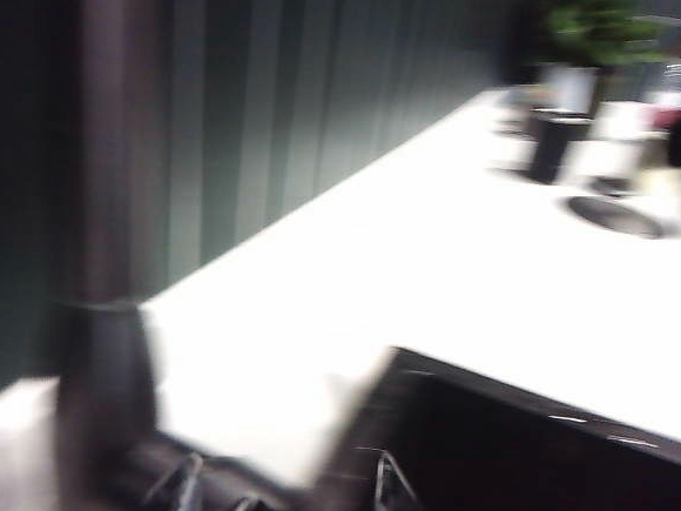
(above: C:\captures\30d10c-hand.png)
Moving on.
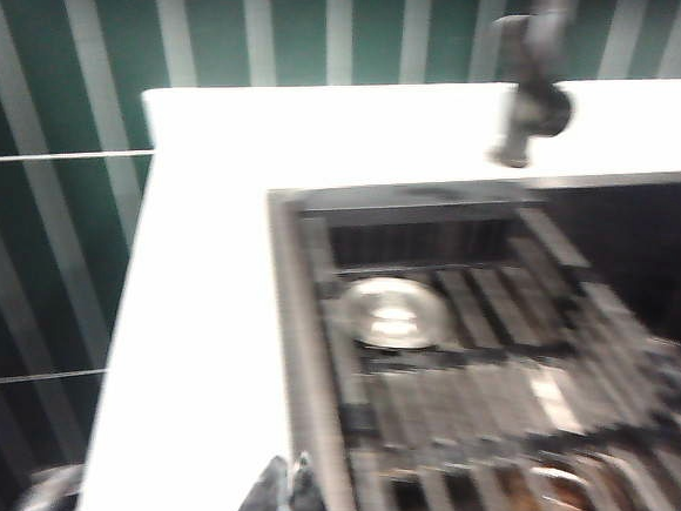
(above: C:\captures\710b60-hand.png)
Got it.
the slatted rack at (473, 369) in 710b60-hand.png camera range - 40 centimeters
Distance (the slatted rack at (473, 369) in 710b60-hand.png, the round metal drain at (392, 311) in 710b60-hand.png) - 7 centimeters
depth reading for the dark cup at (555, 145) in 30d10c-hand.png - 87 centimeters
